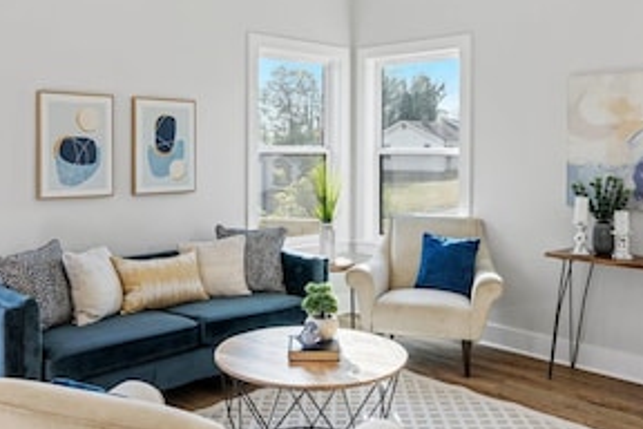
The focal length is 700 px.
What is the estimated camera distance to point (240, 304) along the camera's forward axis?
392 cm

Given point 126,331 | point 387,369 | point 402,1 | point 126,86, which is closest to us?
point 387,369

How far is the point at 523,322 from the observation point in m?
4.65

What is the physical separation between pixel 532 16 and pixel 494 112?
2.17ft

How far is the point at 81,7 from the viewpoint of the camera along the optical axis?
3.86 metres

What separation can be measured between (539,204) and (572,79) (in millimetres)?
806

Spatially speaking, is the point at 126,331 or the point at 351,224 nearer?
the point at 126,331

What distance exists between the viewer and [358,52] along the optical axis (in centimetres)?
546

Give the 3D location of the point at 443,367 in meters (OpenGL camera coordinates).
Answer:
(0.72, -0.90, -4.34)

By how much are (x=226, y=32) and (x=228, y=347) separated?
2396 mm

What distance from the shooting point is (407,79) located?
532cm

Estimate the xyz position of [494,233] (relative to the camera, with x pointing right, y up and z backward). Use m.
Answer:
(1.15, -0.11, -4.75)

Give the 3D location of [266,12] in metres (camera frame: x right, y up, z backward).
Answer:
(-0.39, 1.44, -4.85)

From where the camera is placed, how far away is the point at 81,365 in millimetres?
3163

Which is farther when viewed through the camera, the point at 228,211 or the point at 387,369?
the point at 228,211

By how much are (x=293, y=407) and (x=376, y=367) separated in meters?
0.99

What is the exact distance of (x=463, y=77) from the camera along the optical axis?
4.80m

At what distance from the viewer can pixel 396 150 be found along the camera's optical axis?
5426 millimetres

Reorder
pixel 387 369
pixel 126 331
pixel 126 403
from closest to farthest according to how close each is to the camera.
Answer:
pixel 126 403 → pixel 387 369 → pixel 126 331

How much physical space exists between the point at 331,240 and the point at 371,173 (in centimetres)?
82

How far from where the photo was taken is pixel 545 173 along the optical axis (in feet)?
14.6

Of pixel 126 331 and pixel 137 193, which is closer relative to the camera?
pixel 126 331

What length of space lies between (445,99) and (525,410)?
90.4 inches
